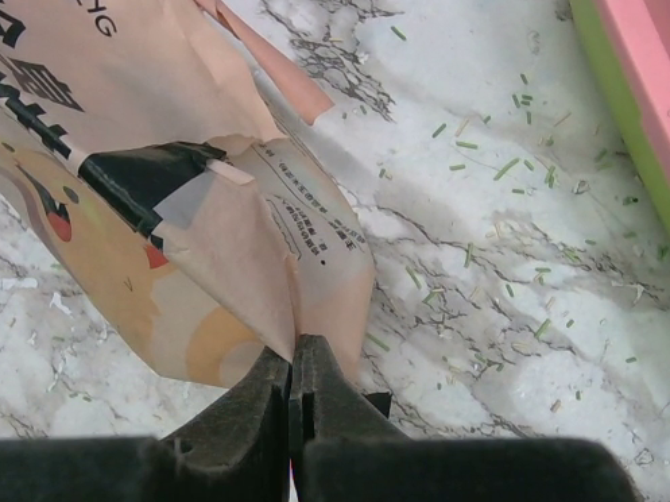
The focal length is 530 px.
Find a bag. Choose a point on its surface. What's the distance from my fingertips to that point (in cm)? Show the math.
Where the fingertips would meet: at (297, 343), depth ≈ 14.9 cm
Bag: at (74, 72), depth ≈ 13.7 cm
Ahead = object depth - fingertip depth = 13.7 - 14.9 = -1.2 cm
Right of the fingertips ≈ -5.7 cm
Down from the fingertips ≈ -7.2 cm
Total distance = √(ahead² + right² + down²) = √((-1.2)² + (-5.7)² + (-7.2)²) = 9.3 cm
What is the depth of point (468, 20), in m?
0.275
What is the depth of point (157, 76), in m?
0.158
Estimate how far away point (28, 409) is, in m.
0.298
